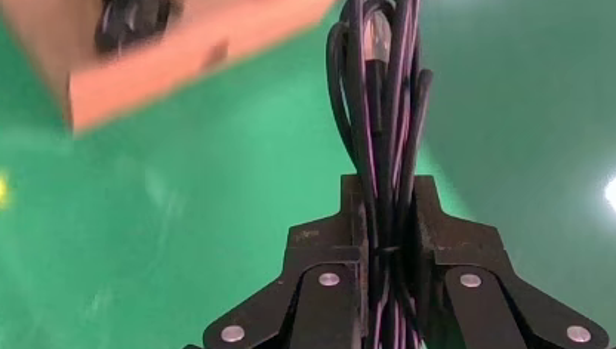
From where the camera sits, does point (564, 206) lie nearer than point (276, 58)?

No

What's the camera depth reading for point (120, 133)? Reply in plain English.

I'd say 36.4 cm.

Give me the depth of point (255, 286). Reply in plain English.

Roughly 35.1 cm from the viewpoint.

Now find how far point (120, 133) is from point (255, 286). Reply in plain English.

Roughly 11.2 cm.

